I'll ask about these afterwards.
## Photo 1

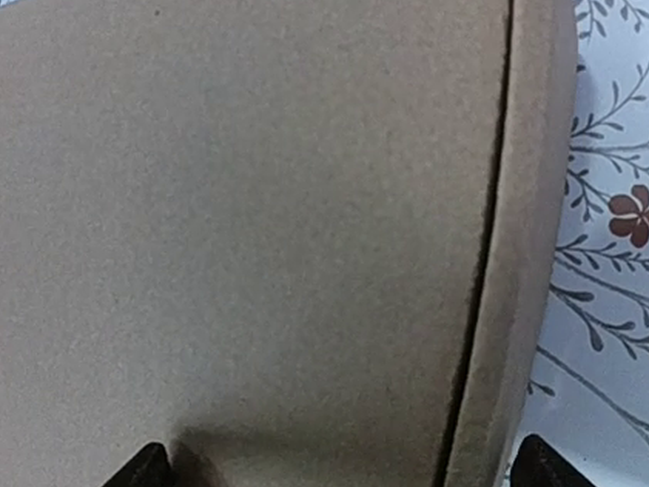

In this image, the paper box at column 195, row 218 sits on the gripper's left.
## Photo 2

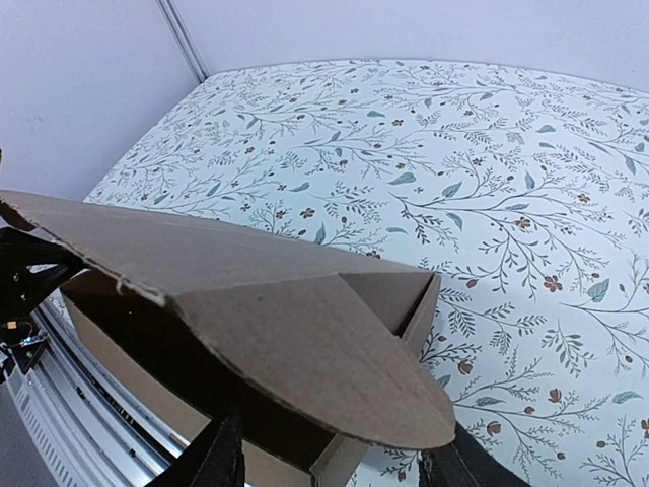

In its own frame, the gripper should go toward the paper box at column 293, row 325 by 0.3 inches to the left and 1.5 inches up.
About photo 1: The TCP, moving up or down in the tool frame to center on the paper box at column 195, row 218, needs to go 1.8 inches up.
